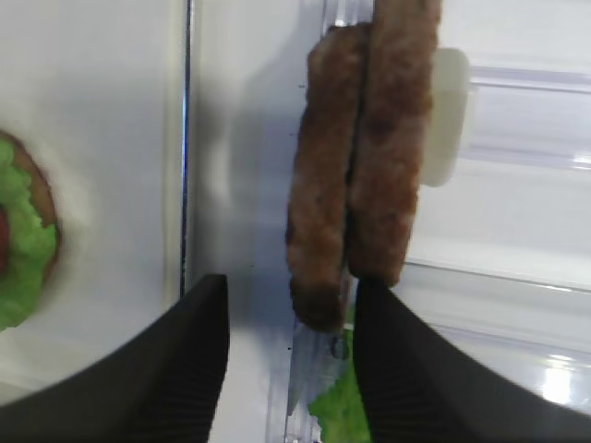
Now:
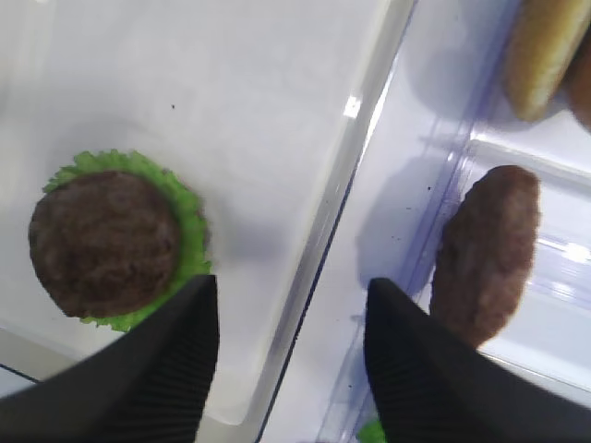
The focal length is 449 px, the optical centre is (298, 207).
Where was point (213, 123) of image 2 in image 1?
[13, 29]
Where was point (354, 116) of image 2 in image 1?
out of view
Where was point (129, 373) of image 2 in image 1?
on the gripper
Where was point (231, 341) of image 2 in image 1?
[129, 319]
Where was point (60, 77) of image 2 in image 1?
out of view
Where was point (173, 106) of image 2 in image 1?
out of view
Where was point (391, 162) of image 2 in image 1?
[263, 23]
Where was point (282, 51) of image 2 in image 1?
out of view
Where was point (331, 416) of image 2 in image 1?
[276, 390]
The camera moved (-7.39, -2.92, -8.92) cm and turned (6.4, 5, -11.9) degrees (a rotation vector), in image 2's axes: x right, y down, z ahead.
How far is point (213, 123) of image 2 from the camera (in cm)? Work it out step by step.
In image 1: (13, 29)
Lens distortion: small
Corrected for the turn = (13, 29) rotated by (-6.4, -5, 11.9) degrees = (9, 18)
Parallax in x = 9 − 213 = -204 px
Pixels from centre = 9 − 298 = -289 px
Depth = (focal length × move right − pixels from centre × move ahead) / parallax = (449 × (-7.39) − (-289) × (-8.92)) / (-204) = (-3318.11 − 2577.88) / (-204) = -5895.99 / (-204) = 28.9 cm
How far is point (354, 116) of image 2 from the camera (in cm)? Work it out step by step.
In image 1: out of view, so can't triangulate
Depth ≈ 27.6 cm
